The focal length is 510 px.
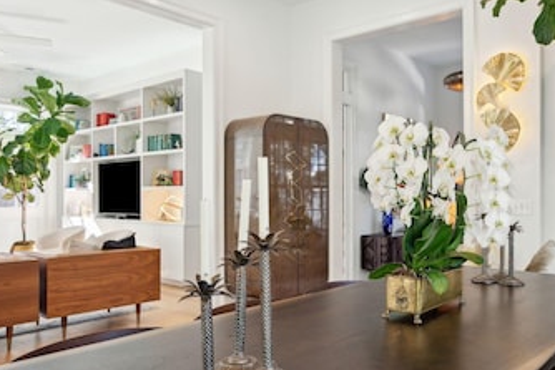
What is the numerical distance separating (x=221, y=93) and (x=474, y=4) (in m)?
2.28

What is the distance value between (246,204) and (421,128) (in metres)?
0.63

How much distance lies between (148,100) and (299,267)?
3.88m

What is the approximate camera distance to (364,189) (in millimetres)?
6393

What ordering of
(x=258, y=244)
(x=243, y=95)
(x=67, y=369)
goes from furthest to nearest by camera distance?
(x=243, y=95) > (x=67, y=369) > (x=258, y=244)

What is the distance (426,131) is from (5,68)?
834 centimetres

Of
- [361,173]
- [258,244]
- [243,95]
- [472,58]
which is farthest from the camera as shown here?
[361,173]

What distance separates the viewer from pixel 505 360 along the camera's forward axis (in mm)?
1126

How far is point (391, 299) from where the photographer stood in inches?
60.8

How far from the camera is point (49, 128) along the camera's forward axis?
16.8ft

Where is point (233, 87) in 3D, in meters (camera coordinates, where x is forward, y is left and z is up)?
(4.84, 0.38, 0.90)

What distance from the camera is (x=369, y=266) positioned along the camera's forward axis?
6.08m

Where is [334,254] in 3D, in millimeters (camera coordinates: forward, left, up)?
(5051, -587, -696)

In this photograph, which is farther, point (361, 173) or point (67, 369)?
point (361, 173)

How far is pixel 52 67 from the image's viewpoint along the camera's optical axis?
8319 millimetres

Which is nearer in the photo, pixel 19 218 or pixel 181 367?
pixel 181 367

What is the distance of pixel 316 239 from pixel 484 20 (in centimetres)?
241

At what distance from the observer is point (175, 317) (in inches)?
195

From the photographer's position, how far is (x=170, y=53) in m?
7.46

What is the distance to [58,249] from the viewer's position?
515cm

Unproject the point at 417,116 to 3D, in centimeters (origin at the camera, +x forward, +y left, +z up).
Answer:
(700, -199, 95)

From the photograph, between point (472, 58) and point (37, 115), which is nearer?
point (472, 58)

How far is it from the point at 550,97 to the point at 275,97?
8.70 ft
